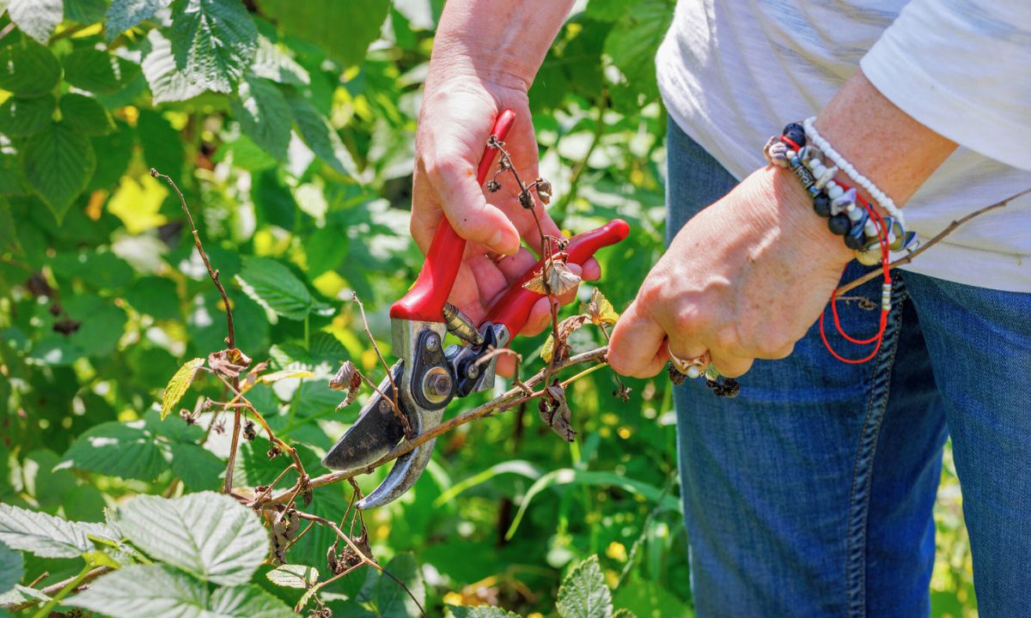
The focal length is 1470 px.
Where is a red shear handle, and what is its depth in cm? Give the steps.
Position in the image: (445, 251)
Edges: (412, 319), (509, 109)
Size in the image = sqrt((509 - 412)^2 + (319 - 109)^2) = 231 px
Physical size ≈ 11.4 cm
Distance from the camera = focal length * physical size / size in the image = 1470 * 11.4 / 231 = 72.5 cm
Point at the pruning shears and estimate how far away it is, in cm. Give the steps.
Position in the image: (434, 360)
Edges: (356, 505), (515, 115)
Size in the image = sqrt((515 - 356)^2 + (505 - 115)^2) = 421 px
Physical size ≈ 20.7 cm
Distance from the camera = focal length * physical size / size in the image = 1470 * 20.7 / 421 = 72.3 cm
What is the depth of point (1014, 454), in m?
0.69
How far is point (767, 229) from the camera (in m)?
0.64
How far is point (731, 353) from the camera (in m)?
0.66
